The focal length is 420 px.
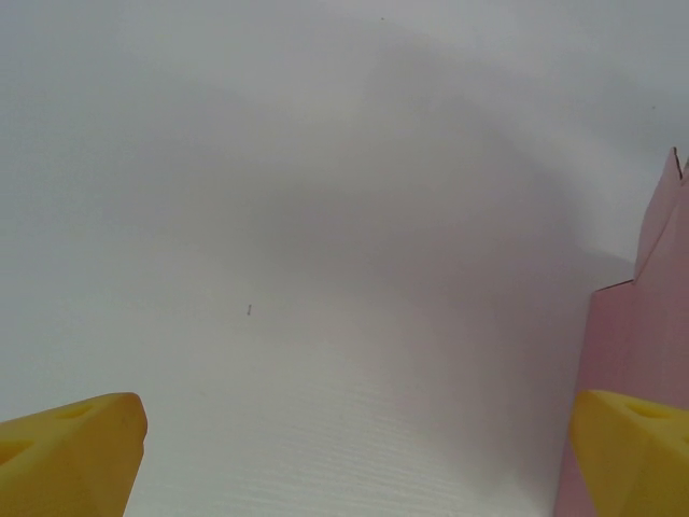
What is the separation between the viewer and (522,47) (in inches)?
13.14

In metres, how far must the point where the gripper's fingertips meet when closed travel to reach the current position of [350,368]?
0.151

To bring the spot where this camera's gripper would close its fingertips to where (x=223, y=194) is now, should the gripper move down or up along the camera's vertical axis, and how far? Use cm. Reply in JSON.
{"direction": "up", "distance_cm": 7.3}

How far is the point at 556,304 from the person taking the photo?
0.917ft

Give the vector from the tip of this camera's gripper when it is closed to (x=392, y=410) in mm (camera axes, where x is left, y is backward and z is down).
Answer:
(-27, -147, 52)

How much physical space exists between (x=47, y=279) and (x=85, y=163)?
0.227 ft

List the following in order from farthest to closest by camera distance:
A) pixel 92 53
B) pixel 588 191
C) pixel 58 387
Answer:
pixel 588 191
pixel 92 53
pixel 58 387

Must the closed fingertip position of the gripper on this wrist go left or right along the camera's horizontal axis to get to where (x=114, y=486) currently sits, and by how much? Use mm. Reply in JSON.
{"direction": "left", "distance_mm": 47}

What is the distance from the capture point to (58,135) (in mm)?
242

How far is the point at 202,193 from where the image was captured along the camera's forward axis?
250 millimetres

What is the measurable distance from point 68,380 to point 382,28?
0.992 ft

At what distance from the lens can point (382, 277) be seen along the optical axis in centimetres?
26.0

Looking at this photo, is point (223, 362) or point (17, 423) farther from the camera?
point (223, 362)

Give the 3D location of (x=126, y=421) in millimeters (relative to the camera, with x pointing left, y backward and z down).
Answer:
(45, -88, 34)

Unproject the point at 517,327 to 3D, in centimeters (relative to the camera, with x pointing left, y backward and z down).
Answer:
(-11.3, -26.9, 4.4)

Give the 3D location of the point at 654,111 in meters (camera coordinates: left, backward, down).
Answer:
(-0.259, -0.345, -0.121)

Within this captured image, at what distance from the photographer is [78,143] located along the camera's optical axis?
24.3cm

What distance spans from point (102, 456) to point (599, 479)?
9.8 centimetres

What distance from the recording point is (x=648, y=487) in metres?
0.070

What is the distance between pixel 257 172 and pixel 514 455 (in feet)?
0.750

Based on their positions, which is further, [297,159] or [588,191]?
[588,191]

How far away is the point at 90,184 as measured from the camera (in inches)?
9.37

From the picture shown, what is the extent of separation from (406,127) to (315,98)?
0.065m

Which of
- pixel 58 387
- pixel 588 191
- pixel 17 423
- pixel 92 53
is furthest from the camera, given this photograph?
pixel 588 191

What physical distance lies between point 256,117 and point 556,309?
0.763ft

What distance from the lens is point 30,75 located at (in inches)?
9.73

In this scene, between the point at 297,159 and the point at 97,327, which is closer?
the point at 97,327
